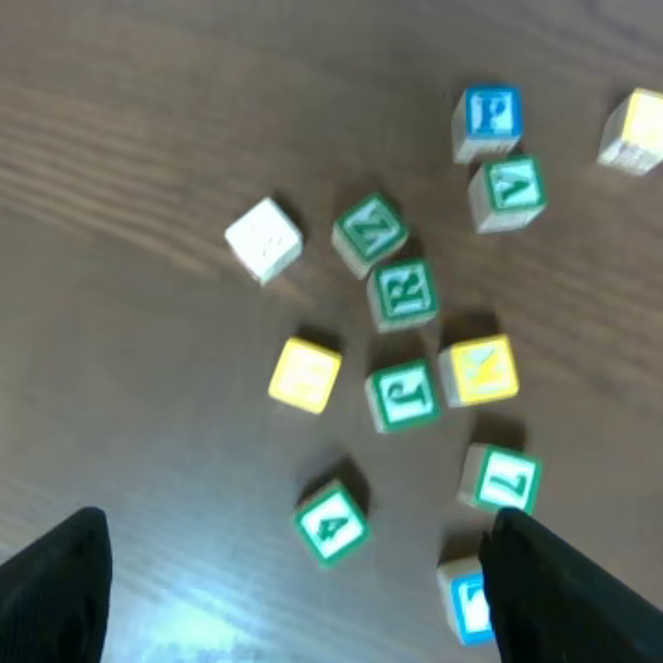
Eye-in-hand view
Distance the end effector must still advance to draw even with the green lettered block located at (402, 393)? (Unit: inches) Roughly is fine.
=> About 7 in
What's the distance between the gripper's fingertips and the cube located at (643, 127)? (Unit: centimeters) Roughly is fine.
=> About 33 cm
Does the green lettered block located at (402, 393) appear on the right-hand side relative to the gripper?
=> Yes
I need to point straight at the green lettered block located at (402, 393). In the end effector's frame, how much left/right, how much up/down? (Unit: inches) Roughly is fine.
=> 2 in right, 4 in down
